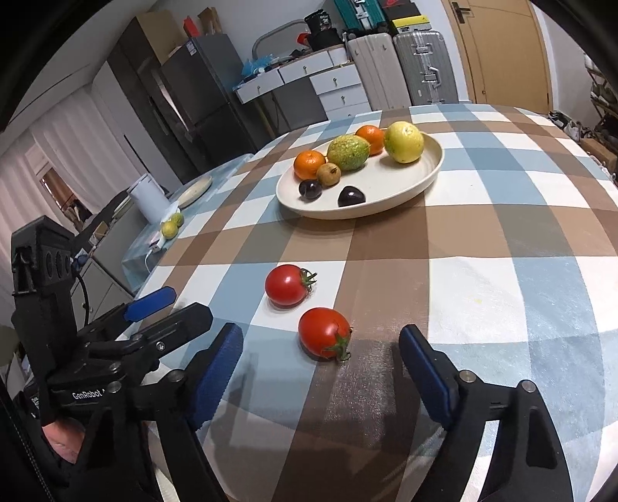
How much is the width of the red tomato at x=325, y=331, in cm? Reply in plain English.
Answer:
The red tomato at x=325, y=331 is roughly 3 cm across.
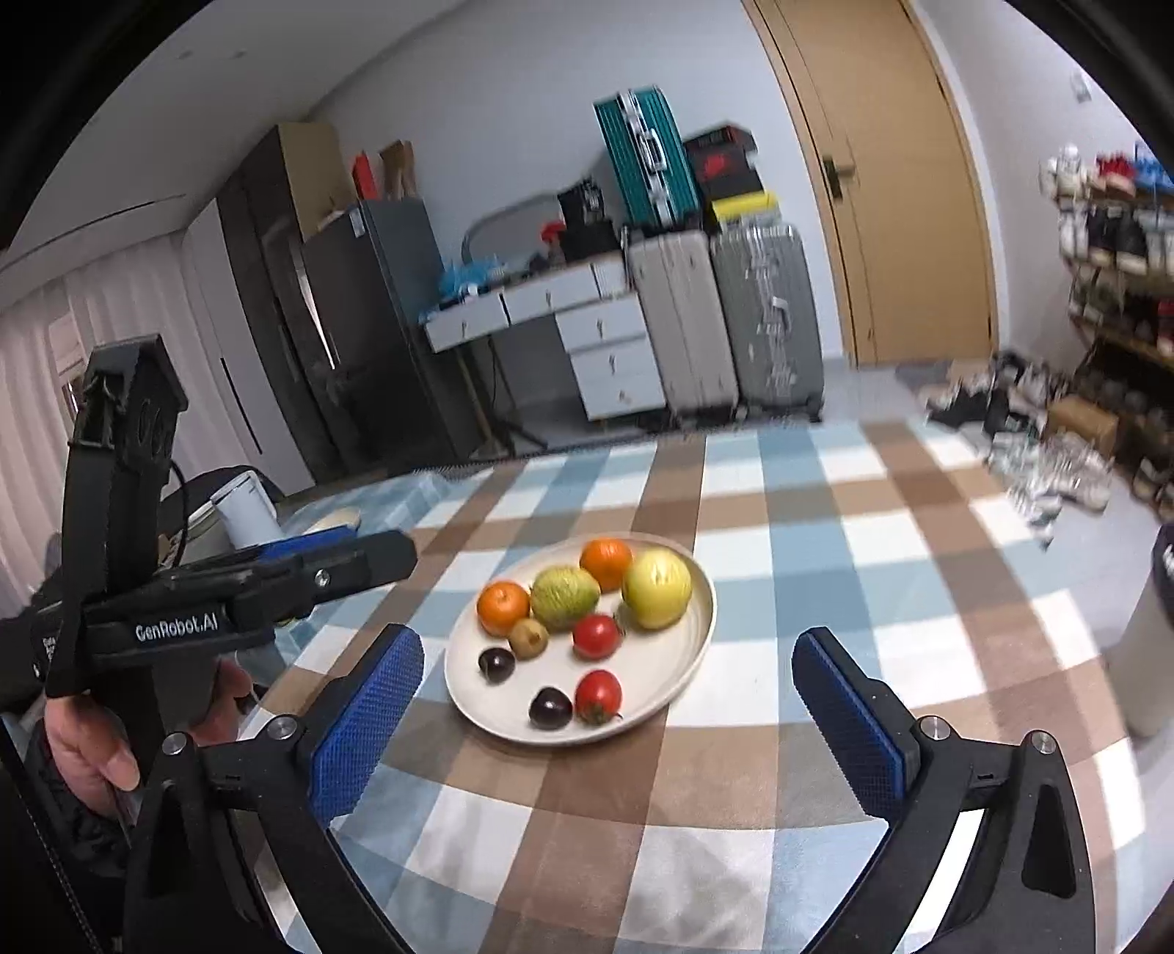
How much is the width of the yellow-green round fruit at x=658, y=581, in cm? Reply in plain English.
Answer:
The yellow-green round fruit at x=658, y=581 is roughly 5 cm across.
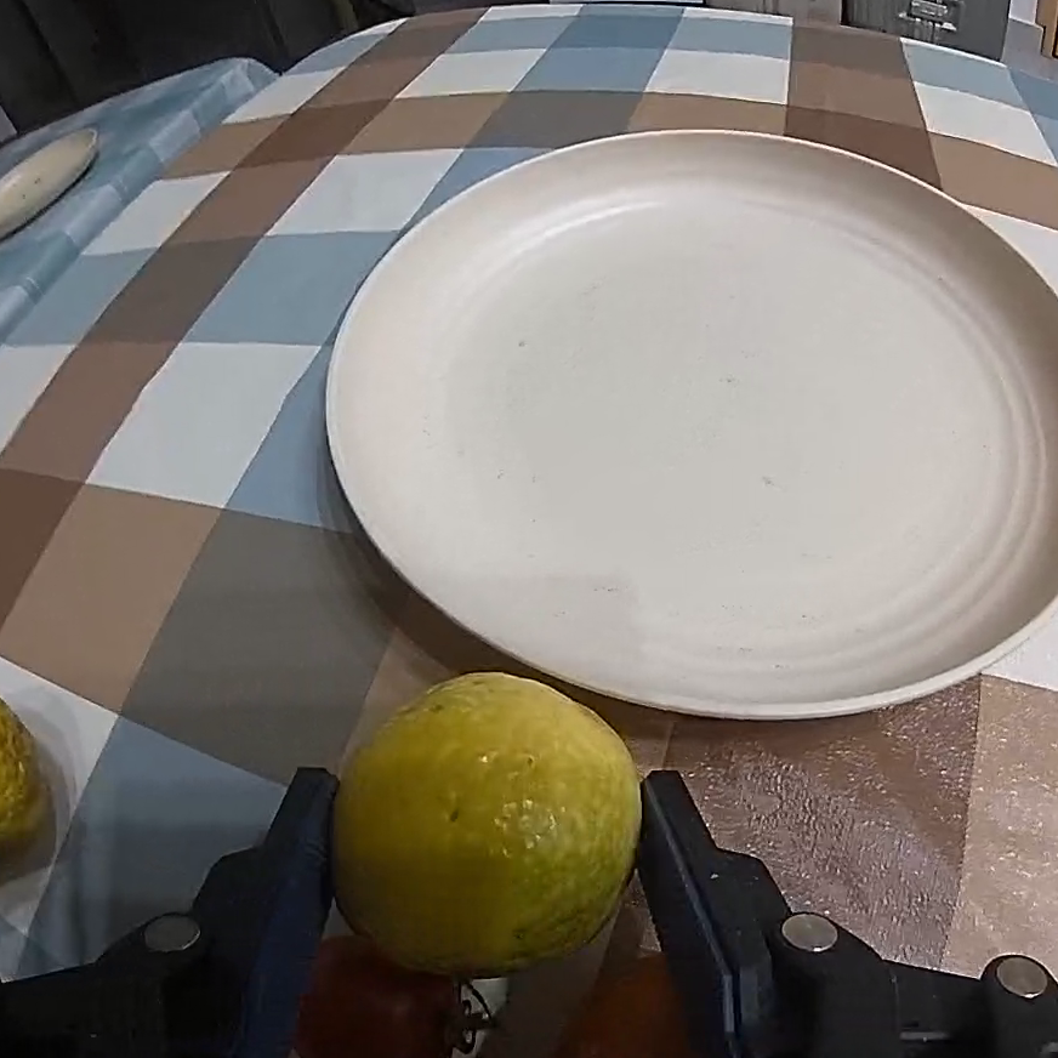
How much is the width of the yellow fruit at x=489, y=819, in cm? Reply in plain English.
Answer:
The yellow fruit at x=489, y=819 is roughly 4 cm across.
